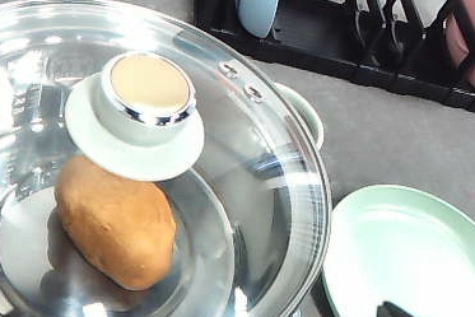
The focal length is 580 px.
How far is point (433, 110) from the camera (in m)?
0.682
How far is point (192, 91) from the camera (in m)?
0.284
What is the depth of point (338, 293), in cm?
48.1
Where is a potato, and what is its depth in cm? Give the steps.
Pixel: (116, 219)
Edge pixels: (57, 204), (172, 248)
Span in pixels = √((172 - 57)² + (248 - 204)²) = 123 px
True span ≈ 7.5 cm
Distance from the camera = focal length · true span / span in pixels = 580 · 7.5 / 123 = 35.4 cm
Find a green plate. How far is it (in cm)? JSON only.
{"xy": [405, 248], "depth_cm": 53.9}
